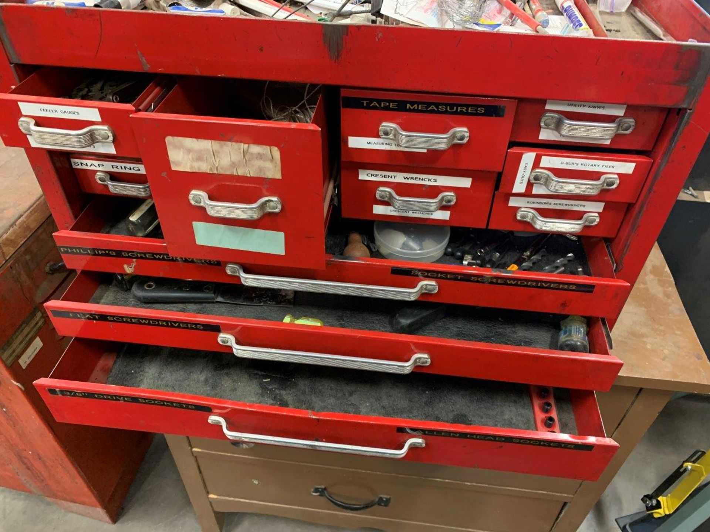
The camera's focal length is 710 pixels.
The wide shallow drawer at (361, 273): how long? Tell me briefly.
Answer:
581 mm, roughly.
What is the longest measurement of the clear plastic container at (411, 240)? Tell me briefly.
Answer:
It comes to about 81 mm.
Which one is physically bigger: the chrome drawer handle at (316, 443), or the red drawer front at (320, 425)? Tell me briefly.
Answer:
The red drawer front is physically larger.
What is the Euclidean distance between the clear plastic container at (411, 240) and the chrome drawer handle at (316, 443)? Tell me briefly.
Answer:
~244 mm
